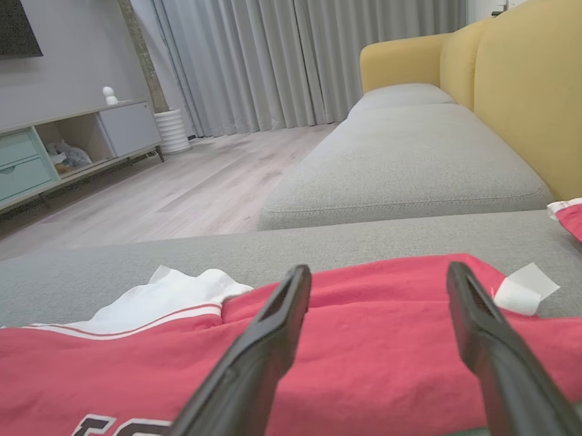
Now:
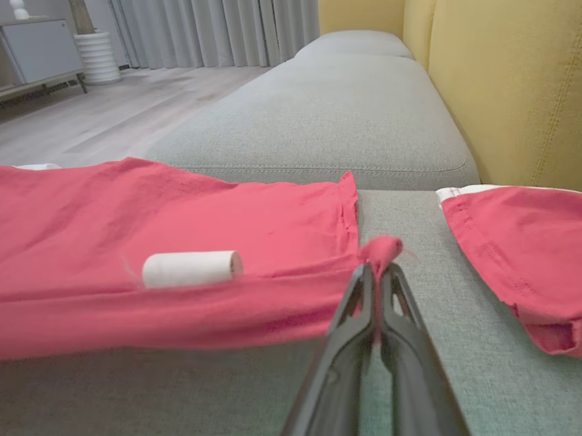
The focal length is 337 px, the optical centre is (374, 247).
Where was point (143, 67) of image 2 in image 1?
[207, 136]
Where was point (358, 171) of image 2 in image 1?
[448, 202]
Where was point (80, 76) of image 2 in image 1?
[158, 147]
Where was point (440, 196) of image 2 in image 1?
[553, 208]
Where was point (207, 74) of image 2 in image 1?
[263, 136]
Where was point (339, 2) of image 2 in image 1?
[379, 62]
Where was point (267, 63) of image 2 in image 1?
[314, 122]
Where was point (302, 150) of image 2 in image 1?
[398, 189]
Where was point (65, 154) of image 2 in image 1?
[157, 214]
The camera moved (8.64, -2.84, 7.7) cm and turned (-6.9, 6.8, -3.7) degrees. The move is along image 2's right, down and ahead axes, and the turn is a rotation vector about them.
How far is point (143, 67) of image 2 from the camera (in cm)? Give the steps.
Match in image 1: (207, 136)
Lens distortion: too large to triangulate
Estimated depth ≈ 319.2 cm
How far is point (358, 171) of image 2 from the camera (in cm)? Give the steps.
Match in image 1: (448, 202)
Lens distortion: small
Corrected for the turn = (448, 202) rotated by (6.9, -6.8, 3.7) degrees = (412, 165)
Disparity in x = 412 − 358 = 54 px
Pixels from centre = 412 − 374 = 38 px
Depth = (focal length × move right − pixels from centre × move ahead) ÷ disparity = (337 × 8.64 − 38 × 7.7) ÷ 54 = (2911.68 − 292.6) ÷ 54 = 2619.08 ÷ 54 = 48.5 cm
